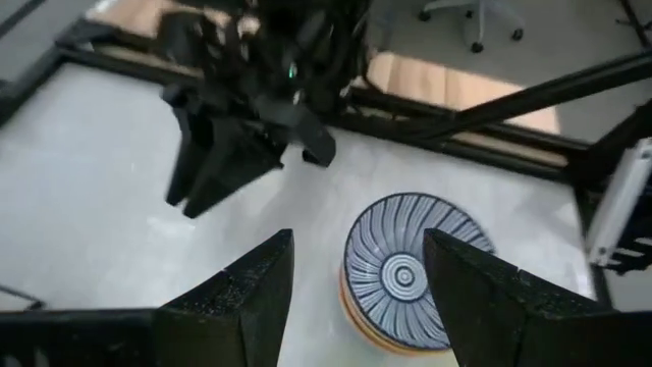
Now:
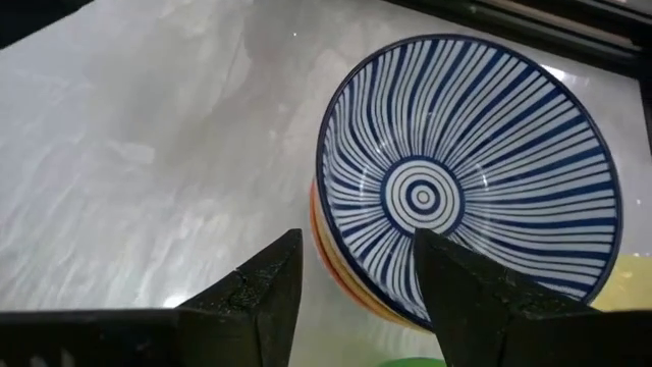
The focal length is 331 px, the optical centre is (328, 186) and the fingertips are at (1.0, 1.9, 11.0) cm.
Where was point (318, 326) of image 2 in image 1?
[345, 363]
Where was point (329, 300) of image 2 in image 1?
[352, 344]
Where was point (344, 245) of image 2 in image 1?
[359, 304]
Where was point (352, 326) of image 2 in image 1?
[373, 362]
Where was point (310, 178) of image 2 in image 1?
[338, 266]
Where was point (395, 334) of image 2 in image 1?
[403, 365]
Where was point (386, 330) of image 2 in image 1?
[396, 363]
